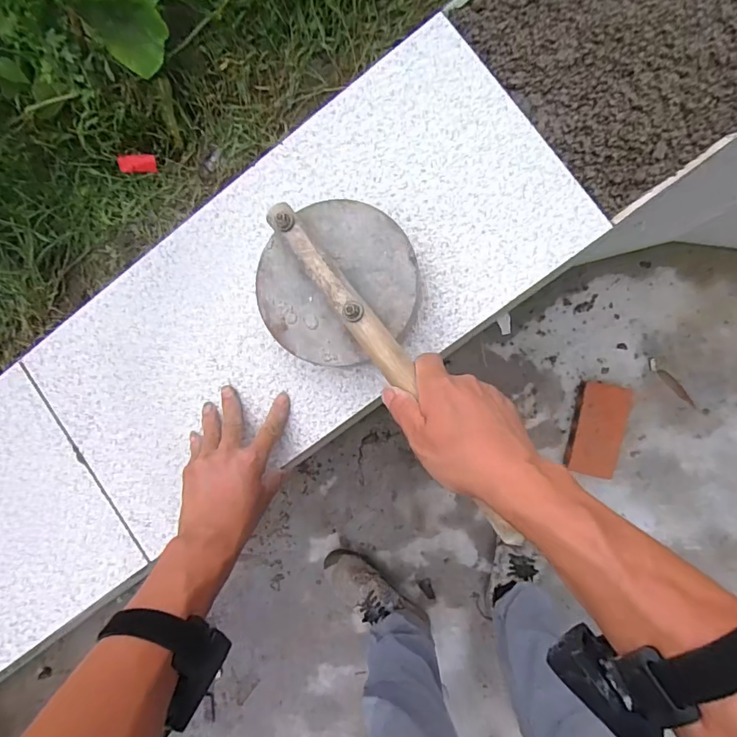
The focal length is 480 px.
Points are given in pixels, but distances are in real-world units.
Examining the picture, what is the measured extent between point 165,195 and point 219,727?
54.14 inches

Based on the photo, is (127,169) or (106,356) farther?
(127,169)

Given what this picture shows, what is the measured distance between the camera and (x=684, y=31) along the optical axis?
0.46m

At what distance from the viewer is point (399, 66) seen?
486 millimetres

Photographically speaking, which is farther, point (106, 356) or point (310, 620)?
point (310, 620)

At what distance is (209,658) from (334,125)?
49.6cm

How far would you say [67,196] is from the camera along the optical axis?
1.40 meters

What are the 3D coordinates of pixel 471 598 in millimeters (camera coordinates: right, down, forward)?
(225, 502, 1050)

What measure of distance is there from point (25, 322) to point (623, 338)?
5.291ft

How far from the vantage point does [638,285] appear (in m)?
1.00

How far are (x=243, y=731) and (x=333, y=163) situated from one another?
124.4 centimetres

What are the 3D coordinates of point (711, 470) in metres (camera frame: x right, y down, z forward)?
(0.713, 0.212, 1.001)

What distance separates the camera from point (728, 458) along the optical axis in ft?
3.26

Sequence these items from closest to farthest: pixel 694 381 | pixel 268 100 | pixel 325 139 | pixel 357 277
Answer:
pixel 357 277, pixel 325 139, pixel 694 381, pixel 268 100

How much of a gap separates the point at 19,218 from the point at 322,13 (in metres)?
0.98

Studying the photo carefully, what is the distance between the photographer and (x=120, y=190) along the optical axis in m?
1.38

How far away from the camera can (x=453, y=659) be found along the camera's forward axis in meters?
1.05

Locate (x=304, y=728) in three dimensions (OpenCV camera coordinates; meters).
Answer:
(-0.146, 0.825, 1.103)

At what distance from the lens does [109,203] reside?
1387 millimetres

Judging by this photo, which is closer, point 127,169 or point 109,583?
point 109,583

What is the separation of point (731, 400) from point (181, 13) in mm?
1589

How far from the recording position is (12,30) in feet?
3.60

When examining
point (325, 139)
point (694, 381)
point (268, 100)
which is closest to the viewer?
point (325, 139)
